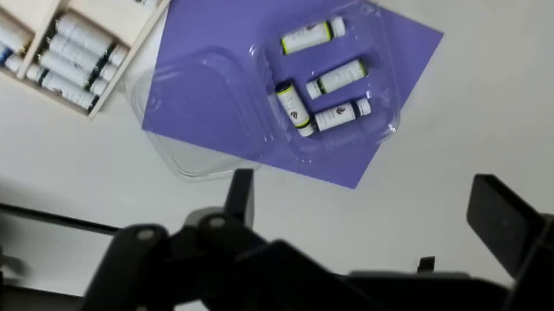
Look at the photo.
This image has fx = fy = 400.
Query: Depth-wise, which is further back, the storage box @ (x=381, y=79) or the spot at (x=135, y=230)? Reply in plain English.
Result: It would be the storage box @ (x=381, y=79).
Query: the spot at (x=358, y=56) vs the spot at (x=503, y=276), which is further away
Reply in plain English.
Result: It would be the spot at (x=503, y=276).
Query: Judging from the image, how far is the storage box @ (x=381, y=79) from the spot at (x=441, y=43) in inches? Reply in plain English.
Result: 3.5 in
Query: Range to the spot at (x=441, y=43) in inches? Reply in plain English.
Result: About 20.2 in from the camera.
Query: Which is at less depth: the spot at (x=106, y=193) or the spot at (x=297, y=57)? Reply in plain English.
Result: The spot at (x=297, y=57), by the look of it.
